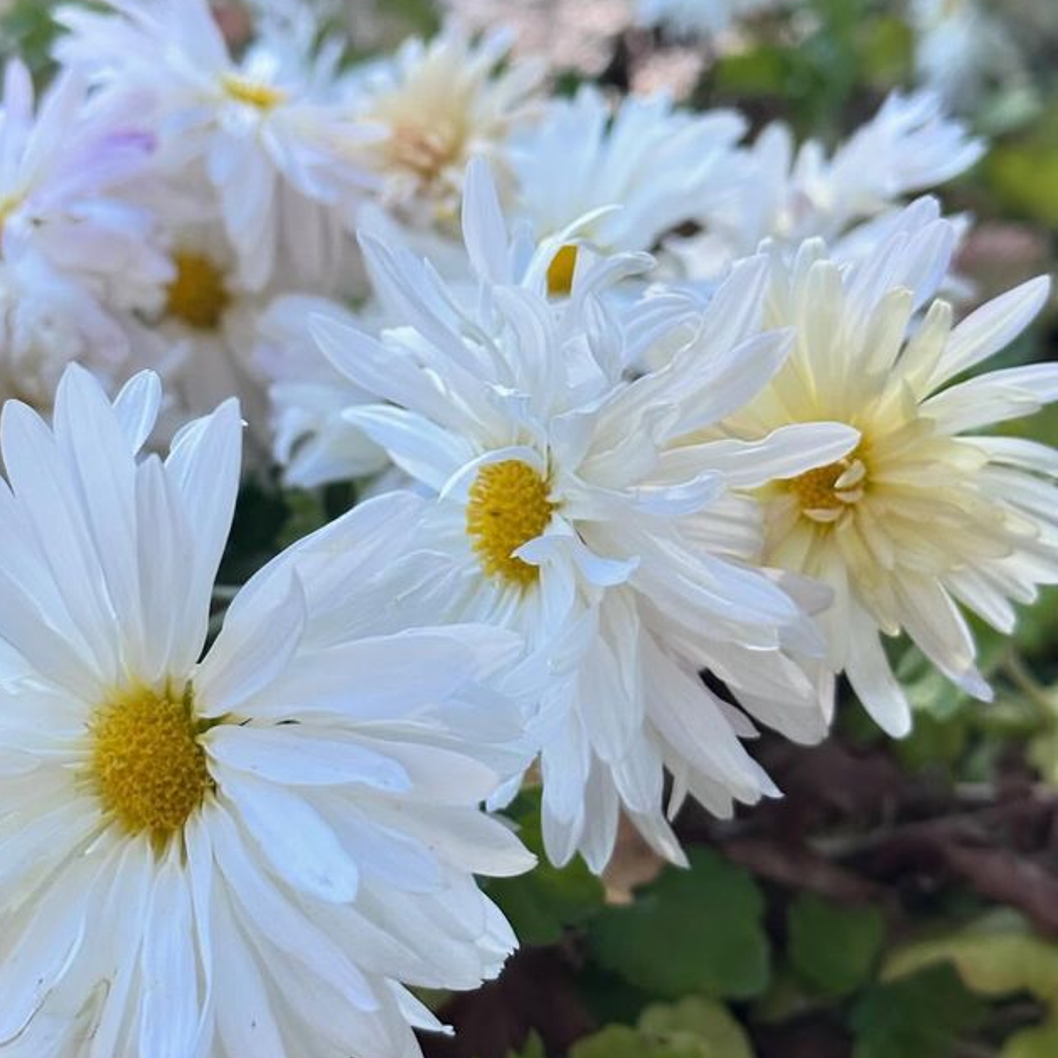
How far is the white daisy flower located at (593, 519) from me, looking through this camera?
7.9 inches
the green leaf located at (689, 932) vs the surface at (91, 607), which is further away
The green leaf located at (689, 932)
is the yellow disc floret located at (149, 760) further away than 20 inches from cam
No
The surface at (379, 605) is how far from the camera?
7.5 inches
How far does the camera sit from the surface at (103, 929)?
7.8 inches
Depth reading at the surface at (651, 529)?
7.8 inches
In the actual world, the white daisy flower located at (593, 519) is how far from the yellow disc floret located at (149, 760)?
1.8 inches
